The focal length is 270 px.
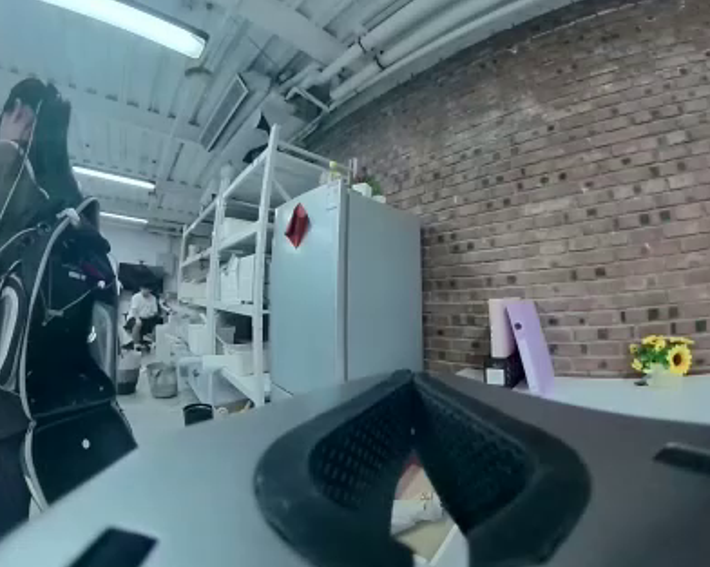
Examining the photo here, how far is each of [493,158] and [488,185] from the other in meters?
0.142

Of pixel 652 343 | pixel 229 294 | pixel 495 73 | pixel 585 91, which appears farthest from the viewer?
pixel 229 294

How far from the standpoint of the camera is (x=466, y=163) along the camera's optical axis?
1.226m

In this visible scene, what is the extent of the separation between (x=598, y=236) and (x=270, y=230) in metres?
1.531

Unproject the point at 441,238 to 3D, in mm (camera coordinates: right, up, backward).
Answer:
(443, 230, -1354)

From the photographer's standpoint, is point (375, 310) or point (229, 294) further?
point (229, 294)

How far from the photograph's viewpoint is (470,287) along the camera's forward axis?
1229 mm

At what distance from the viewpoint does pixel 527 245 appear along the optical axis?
1.009m

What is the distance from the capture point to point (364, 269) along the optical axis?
1.090 m

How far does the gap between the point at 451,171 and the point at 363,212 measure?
60.3 centimetres

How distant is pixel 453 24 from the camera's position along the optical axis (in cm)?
100.1

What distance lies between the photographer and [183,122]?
9.115ft

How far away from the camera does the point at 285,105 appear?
199.3cm

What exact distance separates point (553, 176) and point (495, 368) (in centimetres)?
82.7

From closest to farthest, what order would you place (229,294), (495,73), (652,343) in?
(652,343)
(495,73)
(229,294)

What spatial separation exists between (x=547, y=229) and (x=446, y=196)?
0.558 metres

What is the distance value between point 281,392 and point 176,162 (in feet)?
14.311

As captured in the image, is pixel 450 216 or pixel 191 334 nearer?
pixel 450 216

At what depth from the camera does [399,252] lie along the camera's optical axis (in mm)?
1240

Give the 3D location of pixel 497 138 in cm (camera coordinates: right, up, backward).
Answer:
(68.1, 69.9, -108.7)

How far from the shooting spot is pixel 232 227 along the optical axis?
6.248ft

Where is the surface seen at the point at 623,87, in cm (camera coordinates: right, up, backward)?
(109.0, 77.6, -60.1)

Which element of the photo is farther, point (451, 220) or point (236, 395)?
point (236, 395)
